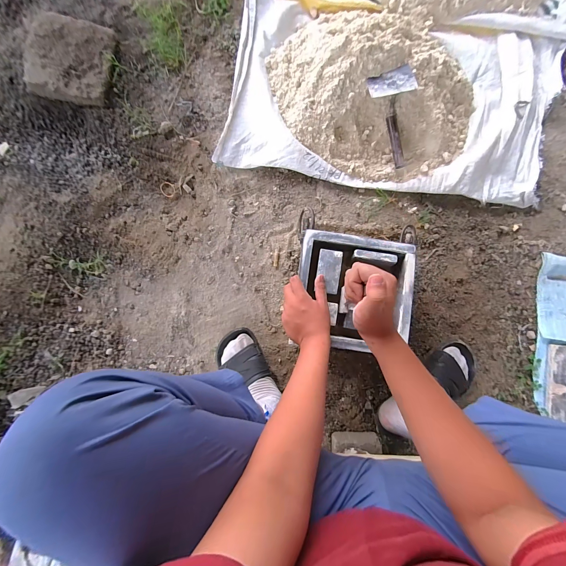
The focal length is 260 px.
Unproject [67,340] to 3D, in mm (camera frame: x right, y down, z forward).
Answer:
(-546, 144, 667)

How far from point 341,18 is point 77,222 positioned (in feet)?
2.805

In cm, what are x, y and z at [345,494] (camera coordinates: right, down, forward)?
(9.0, 30.2, 38.2)

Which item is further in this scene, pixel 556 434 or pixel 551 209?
pixel 551 209

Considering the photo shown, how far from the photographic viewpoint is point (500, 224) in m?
0.700

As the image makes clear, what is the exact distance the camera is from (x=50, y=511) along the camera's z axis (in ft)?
0.677

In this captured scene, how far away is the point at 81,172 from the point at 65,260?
0.771 feet

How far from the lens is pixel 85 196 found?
0.680 metres

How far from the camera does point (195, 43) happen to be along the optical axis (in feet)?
2.323

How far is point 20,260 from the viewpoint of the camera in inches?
26.26

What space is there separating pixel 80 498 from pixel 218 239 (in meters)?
0.560

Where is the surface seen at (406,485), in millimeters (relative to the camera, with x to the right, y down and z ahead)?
(180, 294, 388)

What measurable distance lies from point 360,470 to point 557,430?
0.312m

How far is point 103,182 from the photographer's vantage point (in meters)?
0.685

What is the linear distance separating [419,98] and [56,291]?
1022 mm

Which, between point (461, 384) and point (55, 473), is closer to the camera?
point (55, 473)

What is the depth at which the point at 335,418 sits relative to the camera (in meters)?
0.658

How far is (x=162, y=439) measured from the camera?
0.828ft

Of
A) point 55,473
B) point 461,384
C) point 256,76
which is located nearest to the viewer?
point 55,473

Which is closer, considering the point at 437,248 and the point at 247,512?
the point at 247,512

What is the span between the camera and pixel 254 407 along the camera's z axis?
19.59 inches

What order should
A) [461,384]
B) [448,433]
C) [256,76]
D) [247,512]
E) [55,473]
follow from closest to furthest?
1. [55,473]
2. [247,512]
3. [448,433]
4. [461,384]
5. [256,76]

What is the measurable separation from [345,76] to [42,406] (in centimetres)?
80.0
